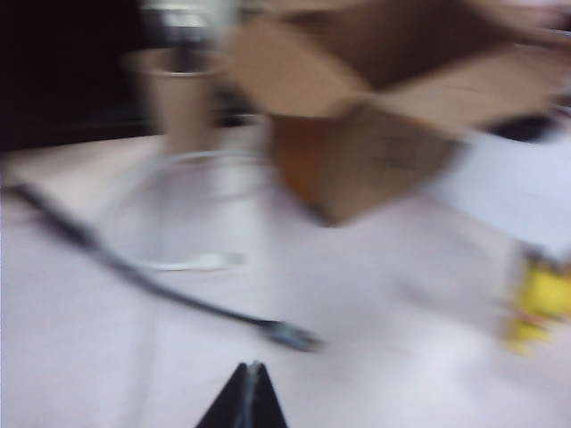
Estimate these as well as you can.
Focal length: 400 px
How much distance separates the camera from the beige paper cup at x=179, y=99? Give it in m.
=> It's roughly 0.351 m from the lens.
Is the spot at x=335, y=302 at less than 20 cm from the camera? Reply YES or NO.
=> NO
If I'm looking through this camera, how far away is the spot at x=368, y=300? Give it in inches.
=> It's about 11.1 in away.
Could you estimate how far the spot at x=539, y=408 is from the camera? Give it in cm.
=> I'd say 22.7 cm.
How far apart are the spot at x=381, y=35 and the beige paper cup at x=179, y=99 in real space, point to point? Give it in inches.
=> Looks like 7.4 in.
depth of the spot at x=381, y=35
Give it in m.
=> The depth is 0.367 m.
